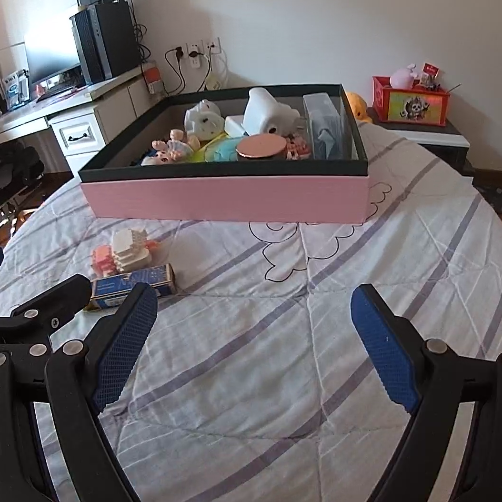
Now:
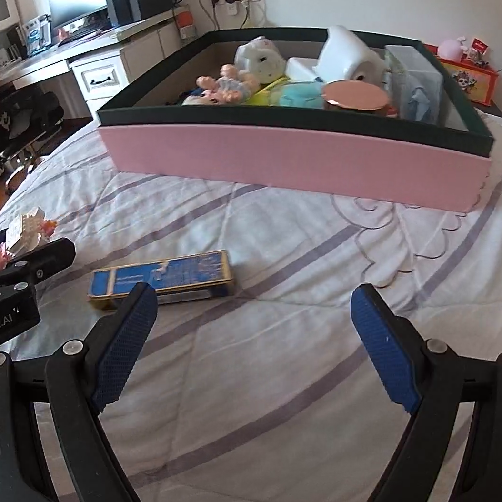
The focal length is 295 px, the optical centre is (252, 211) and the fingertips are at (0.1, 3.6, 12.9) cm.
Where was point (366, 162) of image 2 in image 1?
[269, 195]
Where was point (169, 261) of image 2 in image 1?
[131, 273]
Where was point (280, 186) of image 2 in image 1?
[213, 220]
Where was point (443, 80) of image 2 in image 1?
[350, 118]
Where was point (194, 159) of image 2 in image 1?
[151, 205]
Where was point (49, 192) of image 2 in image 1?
[44, 235]
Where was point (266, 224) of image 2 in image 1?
[200, 246]
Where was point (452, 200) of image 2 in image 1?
[347, 215]
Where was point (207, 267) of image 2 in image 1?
[156, 274]
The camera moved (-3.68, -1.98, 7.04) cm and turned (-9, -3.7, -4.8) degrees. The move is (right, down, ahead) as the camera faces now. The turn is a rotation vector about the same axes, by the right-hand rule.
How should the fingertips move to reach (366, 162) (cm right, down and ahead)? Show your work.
Same point in image 1: (269, 195)
Lens distortion: too large to triangulate
Estimated depth ≈ 16.4 cm
Right of the camera ≈ 6.8 cm
Down from the camera ≈ -2.9 cm
From the fingertips = (right, down, depth) - fingertips = (6.8, -2.9, 16.4) - (0.1, 3.6, 12.9) = (6.7, -6.5, 3.5) cm
Would closing now pinch that exact spot? no
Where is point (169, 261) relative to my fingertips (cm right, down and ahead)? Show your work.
Same point in image 1: (131, 273)
Lens distortion: too large to triangulate
Estimated depth ≈ 14.9 cm
Right of the camera = (x - centre x) × depth / focal length = (169 - 252) × 14.9 / 295 = -4.2 cm
Down from the camera = (y - centre y) × depth / focal length = (261 - 211) × 14.9 / 295 = 2.5 cm
From the fingertips = (right, down, depth) - fingertips = (-4.2, 2.5, 14.9) - (0.1, 3.6, 12.9) = (-4.3, -1.1, 2.0) cm
Would closing now pinch that exact spot? no
